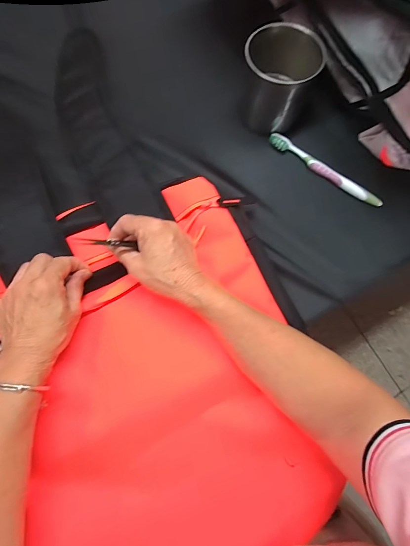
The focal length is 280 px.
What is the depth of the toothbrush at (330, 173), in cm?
40.5
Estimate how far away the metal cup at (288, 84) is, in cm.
39.1
